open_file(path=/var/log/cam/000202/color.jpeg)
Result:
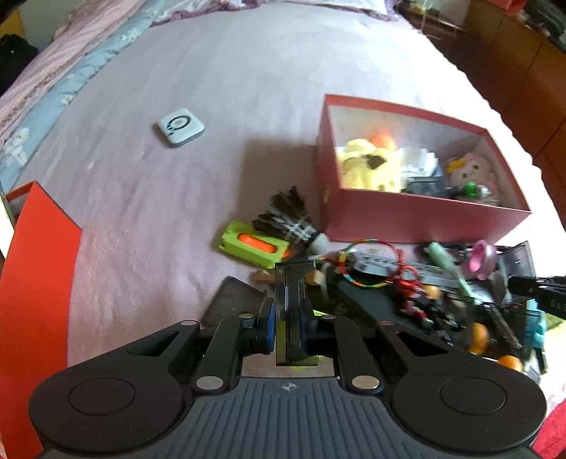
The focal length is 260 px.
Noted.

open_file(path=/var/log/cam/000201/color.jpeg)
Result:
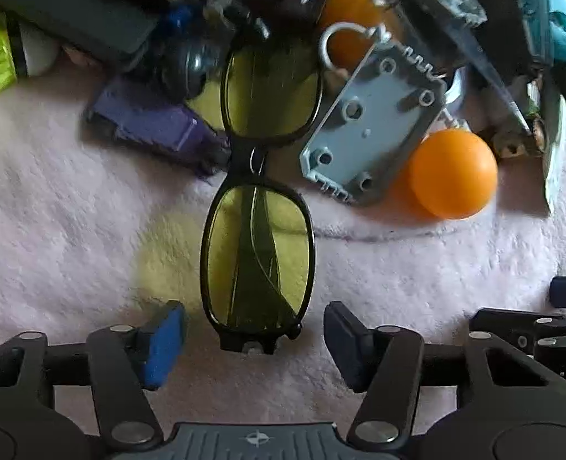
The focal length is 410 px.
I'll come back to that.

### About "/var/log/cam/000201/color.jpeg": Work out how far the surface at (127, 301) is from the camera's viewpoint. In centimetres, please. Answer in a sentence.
I'd say 16.1 cm.

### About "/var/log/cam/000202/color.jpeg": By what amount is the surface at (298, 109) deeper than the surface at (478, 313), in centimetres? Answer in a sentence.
It's 18.7 cm deeper.

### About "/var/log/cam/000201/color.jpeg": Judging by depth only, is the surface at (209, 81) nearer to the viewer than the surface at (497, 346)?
no

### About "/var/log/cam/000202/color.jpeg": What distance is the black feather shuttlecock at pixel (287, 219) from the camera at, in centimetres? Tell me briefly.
27.4 cm.

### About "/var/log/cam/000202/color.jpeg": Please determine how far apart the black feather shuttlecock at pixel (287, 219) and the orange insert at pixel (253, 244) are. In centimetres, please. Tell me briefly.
About 4.6 cm.

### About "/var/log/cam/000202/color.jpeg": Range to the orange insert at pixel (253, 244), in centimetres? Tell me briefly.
Roughly 28.4 cm from the viewpoint.

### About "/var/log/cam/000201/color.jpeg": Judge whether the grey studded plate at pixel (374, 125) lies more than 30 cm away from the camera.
no

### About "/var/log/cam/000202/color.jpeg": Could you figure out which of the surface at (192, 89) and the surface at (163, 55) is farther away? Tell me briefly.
Farther: the surface at (163, 55)

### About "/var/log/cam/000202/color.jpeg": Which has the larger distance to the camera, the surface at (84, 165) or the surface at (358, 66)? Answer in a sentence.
The more distant is the surface at (358, 66).

